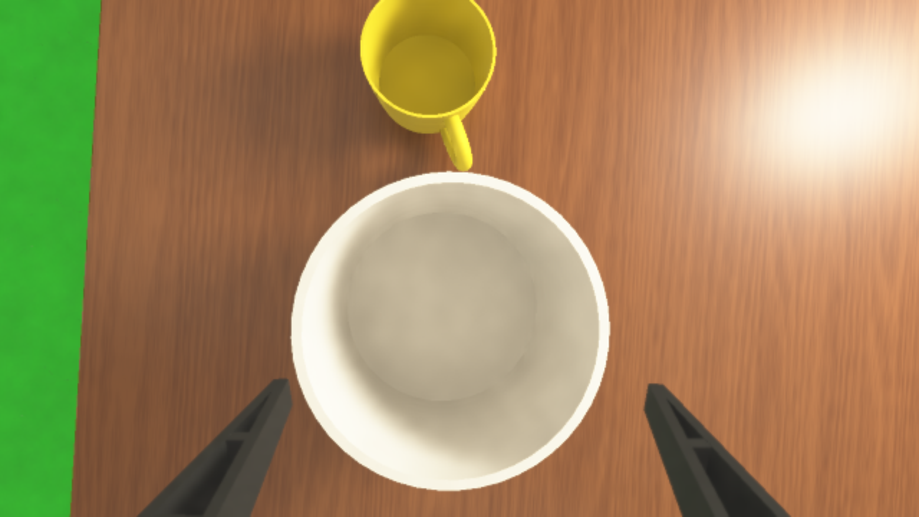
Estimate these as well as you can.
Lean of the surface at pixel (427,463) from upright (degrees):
1
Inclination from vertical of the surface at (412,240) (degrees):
90
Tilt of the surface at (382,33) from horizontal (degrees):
86
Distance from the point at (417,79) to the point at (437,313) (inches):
6
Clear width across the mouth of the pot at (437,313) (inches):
5
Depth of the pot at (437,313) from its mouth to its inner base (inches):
5
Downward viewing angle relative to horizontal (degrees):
86
